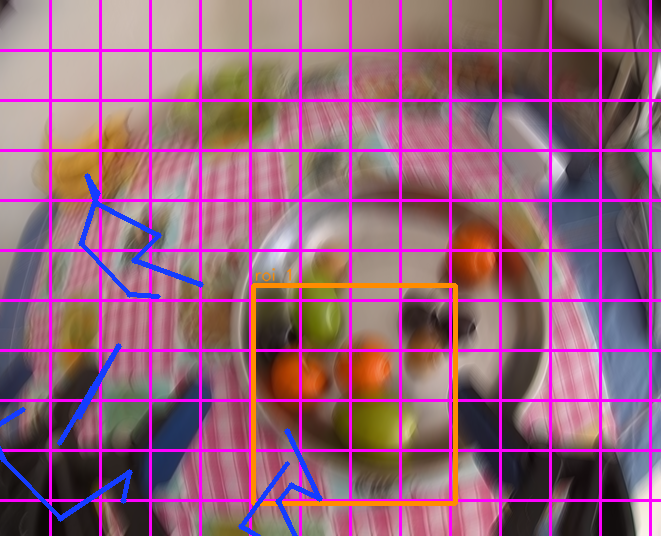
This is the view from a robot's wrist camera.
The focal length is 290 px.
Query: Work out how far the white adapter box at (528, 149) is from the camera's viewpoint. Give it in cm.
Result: About 23.6 cm.
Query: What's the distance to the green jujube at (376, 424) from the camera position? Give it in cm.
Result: Maybe 15.0 cm.
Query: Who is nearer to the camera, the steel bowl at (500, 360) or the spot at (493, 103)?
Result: It looks like the steel bowl at (500, 360) is nearer.
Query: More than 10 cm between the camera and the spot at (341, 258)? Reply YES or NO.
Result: YES
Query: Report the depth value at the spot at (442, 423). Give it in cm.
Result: Around 17.0 cm.
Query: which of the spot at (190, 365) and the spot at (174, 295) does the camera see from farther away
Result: The spot at (174, 295) is further away.
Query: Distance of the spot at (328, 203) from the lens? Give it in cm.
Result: 24.0 cm.
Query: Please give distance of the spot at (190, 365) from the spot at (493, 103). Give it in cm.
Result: The distance is about 51.7 cm.
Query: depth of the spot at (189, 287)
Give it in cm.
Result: 25.6 cm or so.
